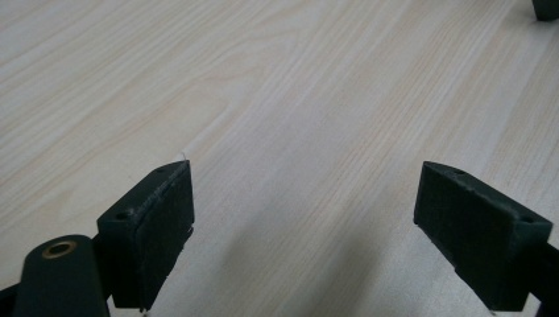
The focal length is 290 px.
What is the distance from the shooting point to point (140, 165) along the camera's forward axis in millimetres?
145

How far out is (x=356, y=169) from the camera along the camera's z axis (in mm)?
138

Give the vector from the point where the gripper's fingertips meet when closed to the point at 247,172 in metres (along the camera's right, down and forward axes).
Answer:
(-0.025, -0.001, 0.027)

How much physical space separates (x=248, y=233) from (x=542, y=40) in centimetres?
20.2

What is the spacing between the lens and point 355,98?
0.156m

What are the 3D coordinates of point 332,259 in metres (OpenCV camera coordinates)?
(0.022, 0.042, 0.120)

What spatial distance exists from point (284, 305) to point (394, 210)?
0.063 m

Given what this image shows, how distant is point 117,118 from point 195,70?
5.1 cm

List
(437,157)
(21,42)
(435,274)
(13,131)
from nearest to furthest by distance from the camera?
(435,274)
(437,157)
(13,131)
(21,42)

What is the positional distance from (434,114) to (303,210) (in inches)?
3.40

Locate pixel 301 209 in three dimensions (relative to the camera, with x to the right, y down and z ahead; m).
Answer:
(0.010, 0.023, 0.131)

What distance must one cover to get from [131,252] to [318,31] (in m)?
0.166

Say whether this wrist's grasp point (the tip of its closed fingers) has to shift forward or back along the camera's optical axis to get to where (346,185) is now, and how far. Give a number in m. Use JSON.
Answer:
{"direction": "forward", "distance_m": 0.021}

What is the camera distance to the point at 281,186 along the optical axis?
13.6cm

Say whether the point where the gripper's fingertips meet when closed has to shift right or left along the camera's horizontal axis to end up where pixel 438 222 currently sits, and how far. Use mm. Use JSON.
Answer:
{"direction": "right", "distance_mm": 38}

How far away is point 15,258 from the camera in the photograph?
12.7 centimetres

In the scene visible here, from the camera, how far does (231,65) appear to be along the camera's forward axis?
0.172 metres

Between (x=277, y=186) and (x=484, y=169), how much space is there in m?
0.098

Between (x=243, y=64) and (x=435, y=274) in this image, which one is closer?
(x=435, y=274)

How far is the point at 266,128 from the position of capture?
150 millimetres

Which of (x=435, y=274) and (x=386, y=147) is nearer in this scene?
(x=435, y=274)

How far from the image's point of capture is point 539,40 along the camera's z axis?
168mm

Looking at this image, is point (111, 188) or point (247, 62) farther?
point (247, 62)

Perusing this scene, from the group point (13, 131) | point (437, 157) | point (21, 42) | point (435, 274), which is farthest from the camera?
point (21, 42)

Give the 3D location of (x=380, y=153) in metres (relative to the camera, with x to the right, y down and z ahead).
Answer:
(0.049, -0.002, 0.141)

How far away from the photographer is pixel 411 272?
4.58 inches

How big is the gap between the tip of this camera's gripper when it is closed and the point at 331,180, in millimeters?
27
